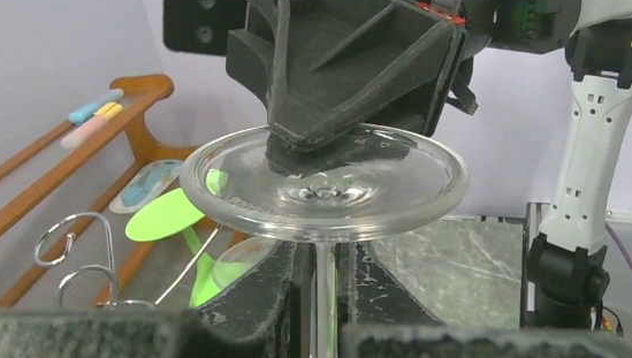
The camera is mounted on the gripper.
Looking at this photo, what's the depth of the point at (101, 76)?
It's about 88.6 centimeters away.
What's the camera depth reading for the point at (623, 158)?
I'd estimate 78.4 centimeters.
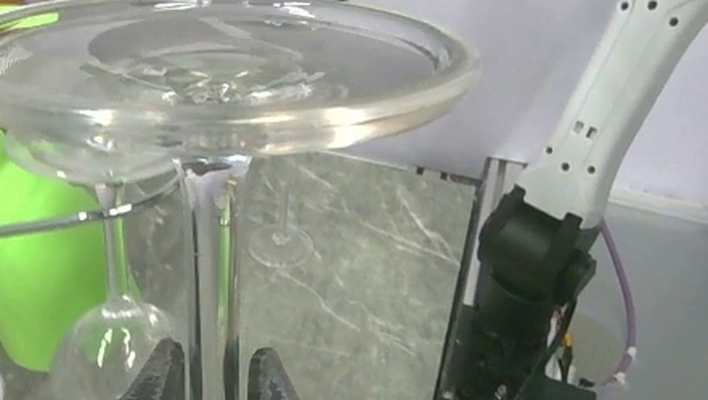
Looking at this photo, what's the depth of the point at (419, 261)?
It's about 73.5 centimeters away.
What's the camera depth reading for the point at (610, 28)?
I'd estimate 51.7 centimeters.
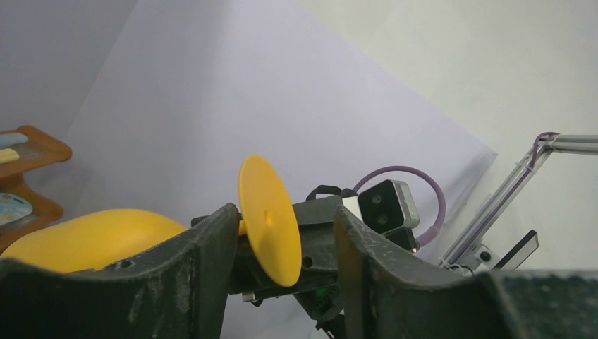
Looking at this photo, what's the depth of the point at (531, 236)?
It's about 56.0 centimeters away.
What's the camera depth reading for the point at (469, 66)?
I'd estimate 81.6 centimeters.
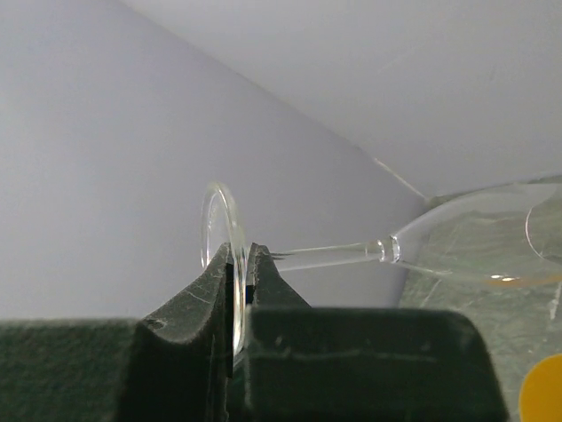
Looking at this photo, what's the depth of the point at (422, 33)?
It's about 48.2 centimeters away.
What's the camera depth reading for the point at (293, 230)?
I'd estimate 70.8 centimeters.
